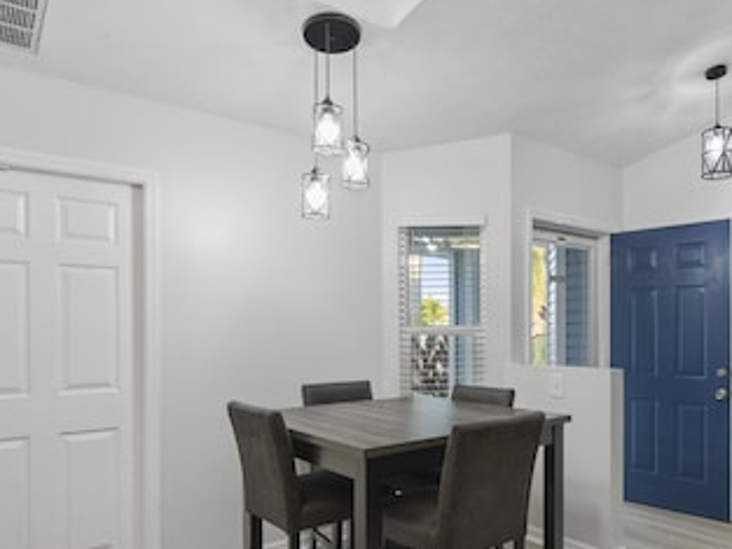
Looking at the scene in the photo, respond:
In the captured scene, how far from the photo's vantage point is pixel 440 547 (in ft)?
6.36

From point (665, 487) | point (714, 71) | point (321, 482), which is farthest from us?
point (665, 487)

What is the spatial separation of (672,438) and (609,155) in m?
2.08

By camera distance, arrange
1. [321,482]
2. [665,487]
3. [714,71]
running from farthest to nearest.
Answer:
[665,487]
[714,71]
[321,482]

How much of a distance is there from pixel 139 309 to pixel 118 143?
0.79 meters

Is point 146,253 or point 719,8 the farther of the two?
point 146,253

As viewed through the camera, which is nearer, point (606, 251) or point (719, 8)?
point (719, 8)

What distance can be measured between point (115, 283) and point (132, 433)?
739 mm

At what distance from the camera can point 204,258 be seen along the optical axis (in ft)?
11.1

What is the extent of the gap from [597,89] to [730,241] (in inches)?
54.7

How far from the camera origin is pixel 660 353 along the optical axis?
4002 mm

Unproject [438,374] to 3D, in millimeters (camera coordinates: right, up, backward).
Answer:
(498, -665, -3925)

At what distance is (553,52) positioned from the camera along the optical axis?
3.03m

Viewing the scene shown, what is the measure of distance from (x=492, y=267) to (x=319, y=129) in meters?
1.78

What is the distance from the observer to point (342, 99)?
3400 millimetres

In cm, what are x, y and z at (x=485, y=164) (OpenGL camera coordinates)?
(78, 68, -384)

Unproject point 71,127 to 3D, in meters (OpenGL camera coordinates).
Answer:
(-1.28, 0.64, -3.15)

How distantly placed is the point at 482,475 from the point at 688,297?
106 inches

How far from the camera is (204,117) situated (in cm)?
347

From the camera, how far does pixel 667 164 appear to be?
13.6ft

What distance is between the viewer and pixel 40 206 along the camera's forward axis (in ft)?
10.2

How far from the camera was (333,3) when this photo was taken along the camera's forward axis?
265cm

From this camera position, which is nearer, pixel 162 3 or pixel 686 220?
pixel 162 3
